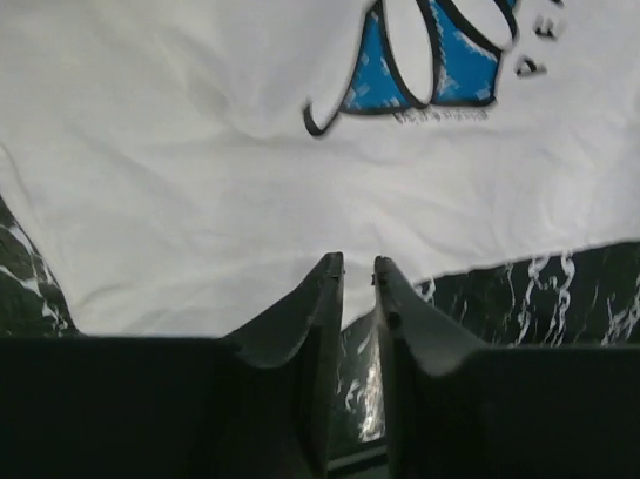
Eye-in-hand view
Input: does the white cloth @ (162, 47) fall within 320 mm of gripper tips
True or false?
Output: True.
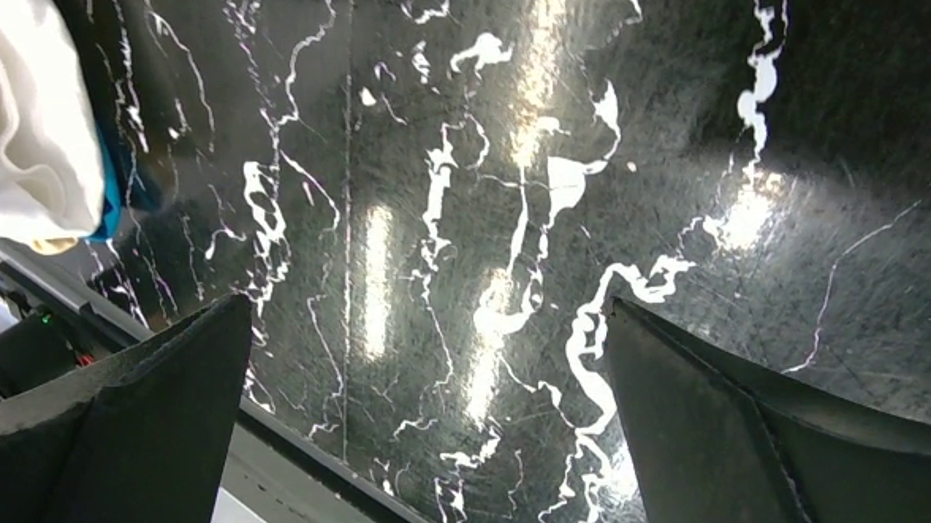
Input: does the white cloth @ (10, 168) fall within 100 mm of gripper tips
True or false?
Output: False.
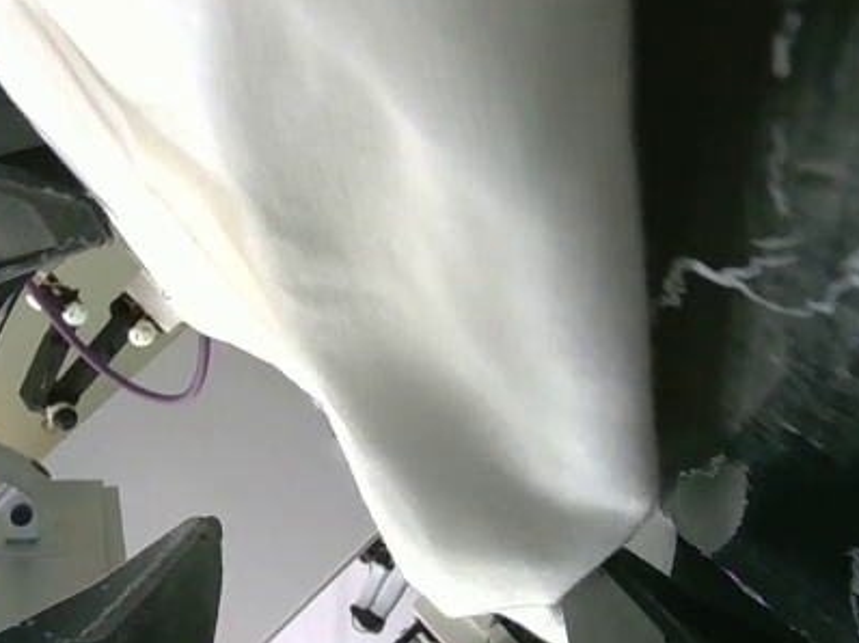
Input: does the white cloth @ (339, 115) fall within 38 mm of gripper tips
True or false?
Output: False.
